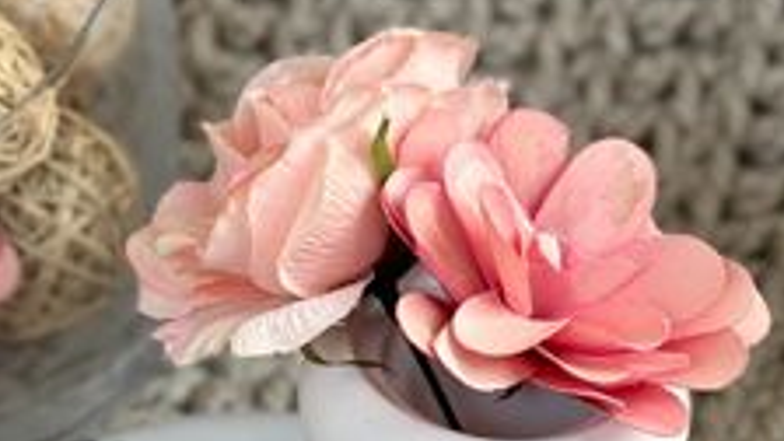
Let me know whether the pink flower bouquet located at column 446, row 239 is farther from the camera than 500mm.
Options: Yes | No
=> Yes
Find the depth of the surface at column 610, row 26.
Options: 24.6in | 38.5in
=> 38.5in
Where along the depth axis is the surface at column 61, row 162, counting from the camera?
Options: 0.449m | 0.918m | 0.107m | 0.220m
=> 0.918m
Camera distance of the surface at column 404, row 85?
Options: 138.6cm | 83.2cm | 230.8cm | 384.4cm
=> 83.2cm
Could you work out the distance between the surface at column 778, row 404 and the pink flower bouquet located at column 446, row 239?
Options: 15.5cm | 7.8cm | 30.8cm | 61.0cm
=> 15.5cm
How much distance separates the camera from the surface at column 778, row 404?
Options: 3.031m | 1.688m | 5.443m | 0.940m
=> 0.940m
